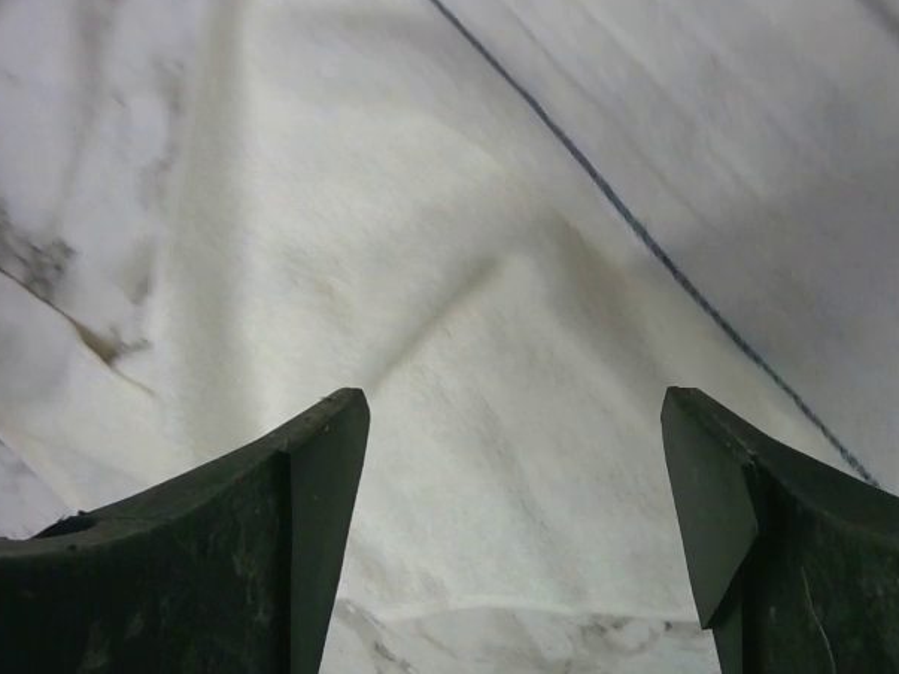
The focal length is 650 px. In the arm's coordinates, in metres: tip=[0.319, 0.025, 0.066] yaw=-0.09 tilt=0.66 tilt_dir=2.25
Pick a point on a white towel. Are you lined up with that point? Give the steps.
White towel: at (622, 197)
Going straight down, the gripper lands at: (616, 306)
Offset right in the picture ≈ 0.000 m
Offset up in the picture ≈ 0.033 m
Picture right, in the arm's axes = (cos(yaw), sin(yaw)) = (cos(-0.09), sin(-0.09)) = (0.996, -0.090)
Picture up, in the arm's axes = (-sin(yaw), cos(yaw)) = (0.090, 0.996)
Move = offset right × picture right + offset up × picture up = 0.000 × (0.996, -0.090) + 0.033 × (0.090, 0.996) = (0.003, 0.033) m
Goal = tip + move = (0.319, 0.025) + (0.003, 0.033) = (0.322, 0.058) m
Length of the move = √(0.003² + 0.033²) = 0.033 m
Lined up (within 0.02 m)? 0.033 ≥ 0.02, so no
